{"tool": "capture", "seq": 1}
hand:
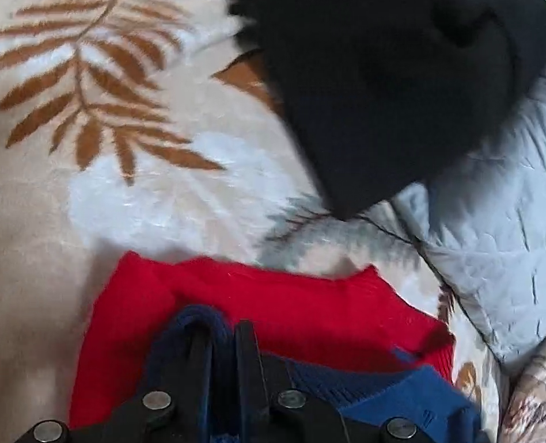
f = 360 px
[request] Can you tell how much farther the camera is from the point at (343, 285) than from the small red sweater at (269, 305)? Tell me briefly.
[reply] 1.8 inches behind.
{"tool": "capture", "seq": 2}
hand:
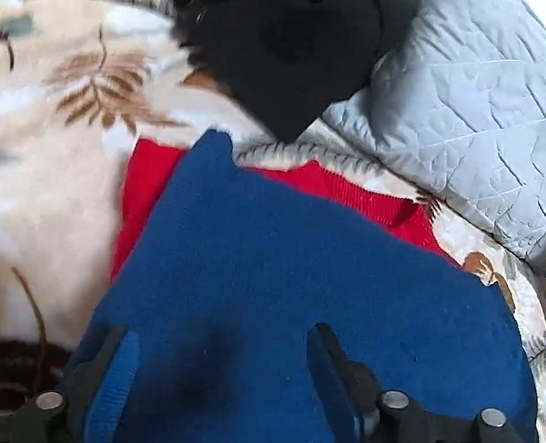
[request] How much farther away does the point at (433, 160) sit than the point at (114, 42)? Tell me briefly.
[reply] 3.2 inches, approximately.
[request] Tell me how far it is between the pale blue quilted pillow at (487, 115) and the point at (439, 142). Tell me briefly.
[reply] ~3.8 inches
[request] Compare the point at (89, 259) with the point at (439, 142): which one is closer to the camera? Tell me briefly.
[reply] Looks like the point at (89, 259).
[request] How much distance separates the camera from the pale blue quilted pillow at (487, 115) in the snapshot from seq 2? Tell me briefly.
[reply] It's roughly 15.4 inches from the lens.
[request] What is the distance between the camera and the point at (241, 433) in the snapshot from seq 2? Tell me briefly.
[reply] Estimated at 5.0 inches.
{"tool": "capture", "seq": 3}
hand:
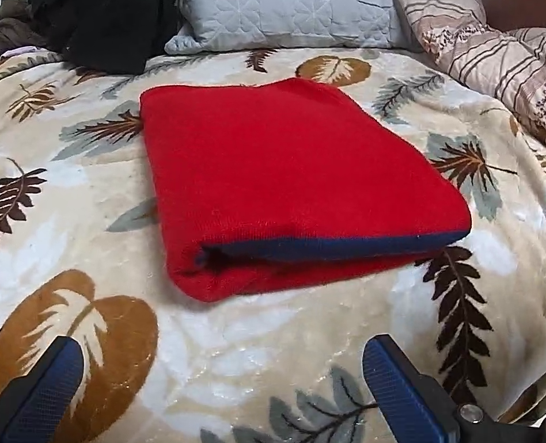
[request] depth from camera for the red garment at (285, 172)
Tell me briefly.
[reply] Approximately 8.3 inches.
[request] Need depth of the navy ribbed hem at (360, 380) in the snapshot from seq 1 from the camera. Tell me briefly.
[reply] Roughly 5.7 inches.
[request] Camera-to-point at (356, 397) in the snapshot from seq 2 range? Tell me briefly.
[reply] I'd say 3.2 inches.
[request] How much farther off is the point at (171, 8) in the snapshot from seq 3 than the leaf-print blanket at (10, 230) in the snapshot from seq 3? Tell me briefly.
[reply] By about 11.4 inches.
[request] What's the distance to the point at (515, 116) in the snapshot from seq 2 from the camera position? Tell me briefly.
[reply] It's 16.0 inches away.
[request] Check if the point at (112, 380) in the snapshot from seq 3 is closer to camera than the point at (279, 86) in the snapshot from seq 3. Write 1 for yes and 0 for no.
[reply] 1
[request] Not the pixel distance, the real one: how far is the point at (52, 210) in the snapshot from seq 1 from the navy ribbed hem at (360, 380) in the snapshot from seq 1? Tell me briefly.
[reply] approx 5.6 inches
